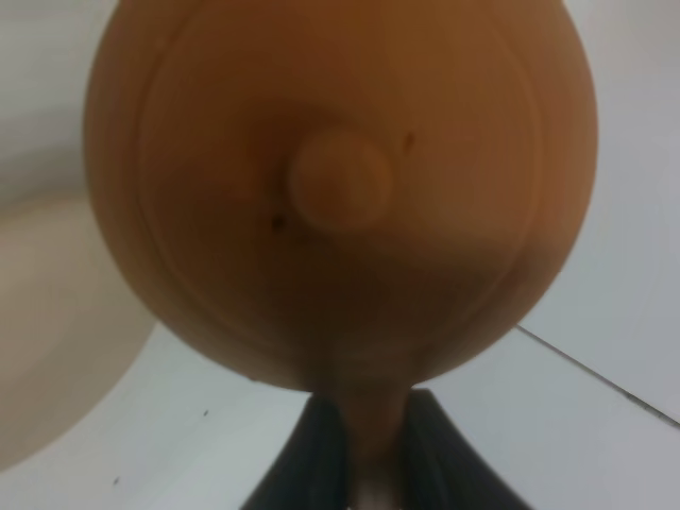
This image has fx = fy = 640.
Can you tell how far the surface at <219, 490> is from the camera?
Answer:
46.3 cm, roughly.
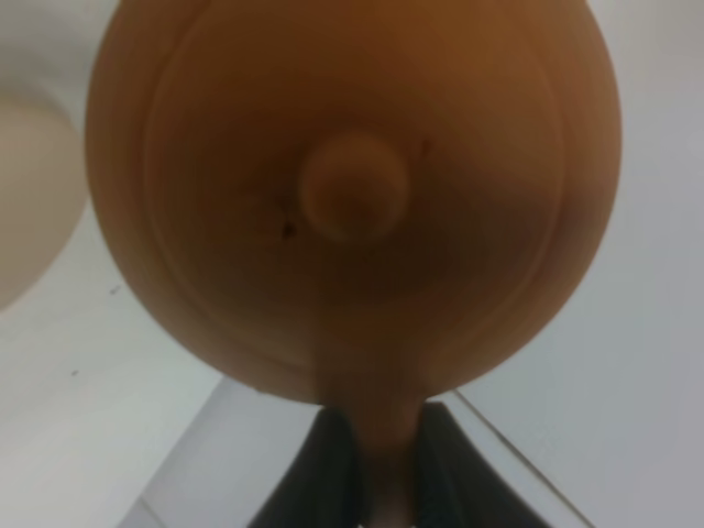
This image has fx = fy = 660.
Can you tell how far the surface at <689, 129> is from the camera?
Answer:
38.4 cm, roughly.
